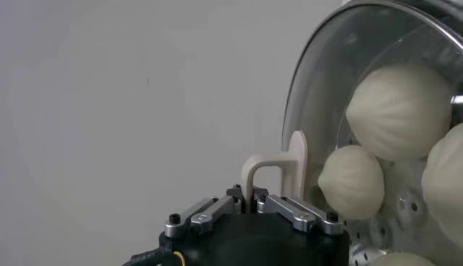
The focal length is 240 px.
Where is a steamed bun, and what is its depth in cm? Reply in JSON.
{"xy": [398, 112], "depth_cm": 16.8}
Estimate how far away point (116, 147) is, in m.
0.474
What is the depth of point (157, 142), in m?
0.474
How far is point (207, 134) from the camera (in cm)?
47.3
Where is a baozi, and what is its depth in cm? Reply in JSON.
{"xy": [443, 175], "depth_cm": 11.8}
